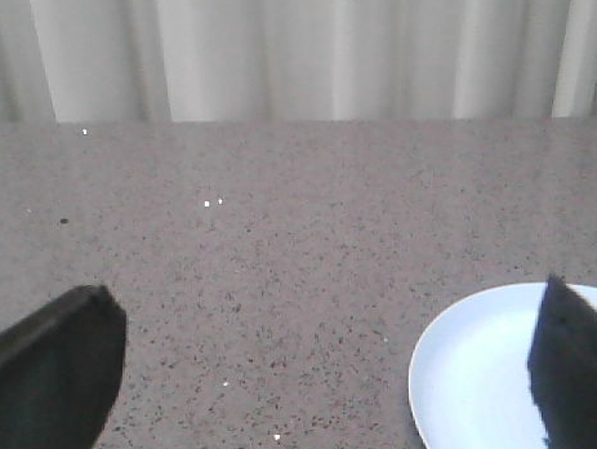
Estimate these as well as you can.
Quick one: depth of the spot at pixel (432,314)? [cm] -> That's 41.0 centimeters.
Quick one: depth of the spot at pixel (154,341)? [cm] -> That's 40.4 centimeters.
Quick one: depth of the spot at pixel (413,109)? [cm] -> That's 69.5 centimeters.
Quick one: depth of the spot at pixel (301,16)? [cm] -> That's 64.4 centimeters.
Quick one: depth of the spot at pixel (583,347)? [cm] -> That's 9.0 centimeters.
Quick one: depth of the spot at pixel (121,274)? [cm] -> That's 46.8 centimeters.
